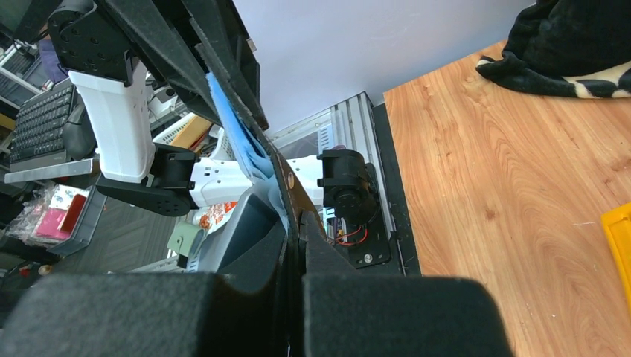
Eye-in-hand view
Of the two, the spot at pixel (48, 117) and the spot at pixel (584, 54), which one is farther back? The spot at pixel (48, 117) lies farther out.
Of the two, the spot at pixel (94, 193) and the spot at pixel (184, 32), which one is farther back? The spot at pixel (94, 193) lies farther out.
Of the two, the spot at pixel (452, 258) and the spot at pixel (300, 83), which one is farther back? The spot at pixel (300, 83) lies farther out.
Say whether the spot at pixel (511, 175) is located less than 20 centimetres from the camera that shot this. nope
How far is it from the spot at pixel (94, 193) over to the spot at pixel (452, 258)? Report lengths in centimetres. About 369.0 centimetres, straight-line.
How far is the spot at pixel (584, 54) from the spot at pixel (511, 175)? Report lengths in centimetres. 19.0 centimetres
